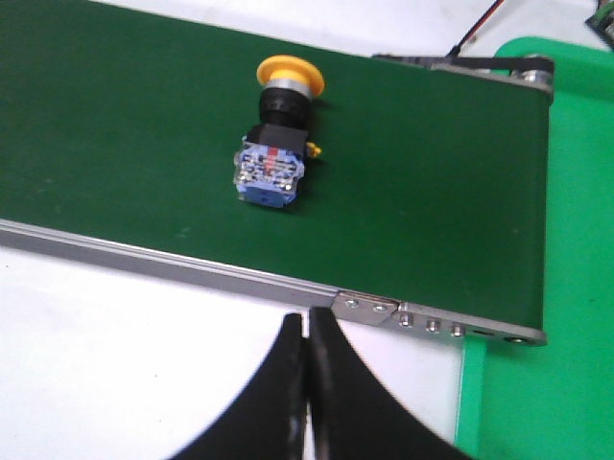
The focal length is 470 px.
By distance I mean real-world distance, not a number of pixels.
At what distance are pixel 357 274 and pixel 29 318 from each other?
0.684 feet

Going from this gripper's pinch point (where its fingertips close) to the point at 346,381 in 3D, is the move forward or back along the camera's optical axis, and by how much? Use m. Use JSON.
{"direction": "back", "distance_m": 0.037}

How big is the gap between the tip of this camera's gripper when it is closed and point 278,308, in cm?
20.0

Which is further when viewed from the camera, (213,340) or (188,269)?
(213,340)

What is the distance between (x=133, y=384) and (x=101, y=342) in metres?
0.034

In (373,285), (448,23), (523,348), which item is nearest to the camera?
(373,285)

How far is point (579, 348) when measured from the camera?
12.31 inches

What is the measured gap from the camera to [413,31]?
1.285 ft

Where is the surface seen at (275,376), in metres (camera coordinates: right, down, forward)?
(-0.005, 0.027, 0.082)

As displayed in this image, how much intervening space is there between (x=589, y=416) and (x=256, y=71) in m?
0.300

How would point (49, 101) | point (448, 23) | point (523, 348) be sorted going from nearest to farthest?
point (49, 101), point (523, 348), point (448, 23)

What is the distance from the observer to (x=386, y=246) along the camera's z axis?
26.0cm

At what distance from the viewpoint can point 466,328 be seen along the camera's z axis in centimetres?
25.5

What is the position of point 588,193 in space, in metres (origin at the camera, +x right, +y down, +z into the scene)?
(0.210, -0.019, 0.351)

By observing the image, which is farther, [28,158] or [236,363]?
[236,363]

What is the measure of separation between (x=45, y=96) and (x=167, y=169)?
0.085m

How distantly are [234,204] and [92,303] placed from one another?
4.82 inches

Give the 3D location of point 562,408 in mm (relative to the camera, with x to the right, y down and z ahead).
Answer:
(163, 120, 300)

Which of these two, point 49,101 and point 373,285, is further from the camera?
point 49,101

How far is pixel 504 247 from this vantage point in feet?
0.865

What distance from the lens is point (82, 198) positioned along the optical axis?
0.259 meters

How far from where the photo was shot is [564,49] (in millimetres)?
355

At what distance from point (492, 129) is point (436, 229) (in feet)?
0.247

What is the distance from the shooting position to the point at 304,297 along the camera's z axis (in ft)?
0.899

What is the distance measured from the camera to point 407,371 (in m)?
0.305

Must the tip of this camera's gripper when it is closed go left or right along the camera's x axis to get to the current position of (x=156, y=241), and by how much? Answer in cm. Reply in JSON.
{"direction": "left", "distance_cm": 8.2}

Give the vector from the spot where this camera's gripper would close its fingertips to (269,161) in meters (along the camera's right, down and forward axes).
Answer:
(-0.021, -0.062, 0.128)
